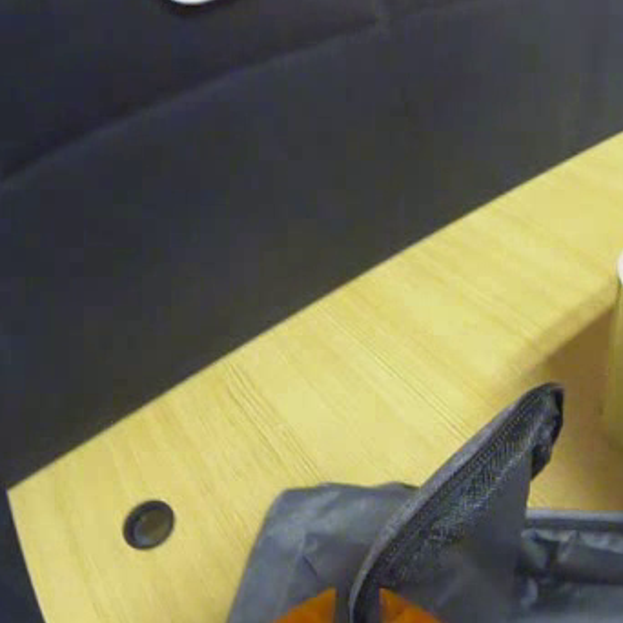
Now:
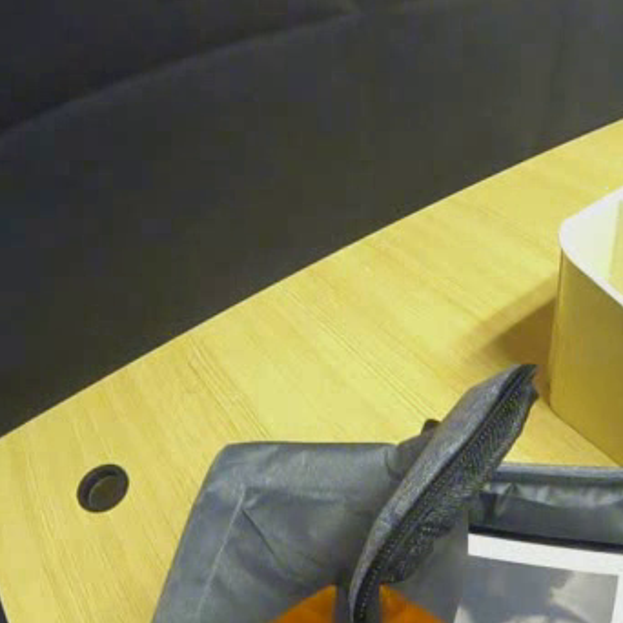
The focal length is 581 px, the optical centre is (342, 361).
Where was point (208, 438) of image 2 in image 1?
[253, 471]
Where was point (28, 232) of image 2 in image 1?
[55, 270]
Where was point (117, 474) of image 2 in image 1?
[162, 510]
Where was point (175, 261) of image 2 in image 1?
[211, 289]
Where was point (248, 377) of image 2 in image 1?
[291, 406]
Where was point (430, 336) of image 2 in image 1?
[476, 357]
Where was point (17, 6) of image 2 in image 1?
[21, 35]
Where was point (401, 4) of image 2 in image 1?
[433, 10]
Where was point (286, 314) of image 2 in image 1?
[328, 337]
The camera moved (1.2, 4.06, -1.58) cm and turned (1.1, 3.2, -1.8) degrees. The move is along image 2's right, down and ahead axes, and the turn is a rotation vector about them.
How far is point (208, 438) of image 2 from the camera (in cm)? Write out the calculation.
Match in image 1: (253, 471)
Lens distortion: too large to triangulate
Depth by eye ~ 53.6 cm
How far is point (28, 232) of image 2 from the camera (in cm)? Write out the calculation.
Match in image 1: (55, 270)
Lens distortion: too large to triangulate
Depth by eye ~ 42.8 cm
